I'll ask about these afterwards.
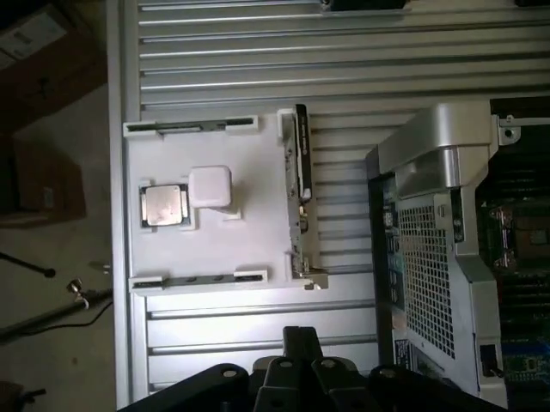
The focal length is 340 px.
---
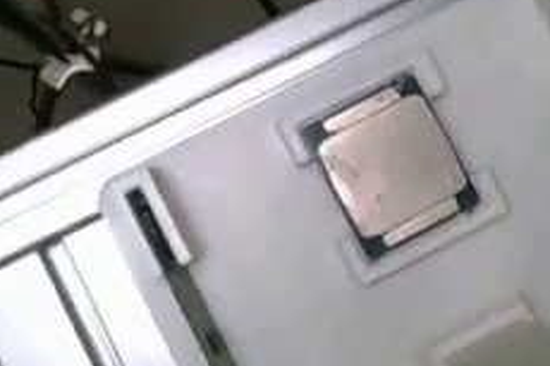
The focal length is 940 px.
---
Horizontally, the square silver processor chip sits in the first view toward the left.
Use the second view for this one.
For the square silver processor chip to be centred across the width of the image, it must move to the left.
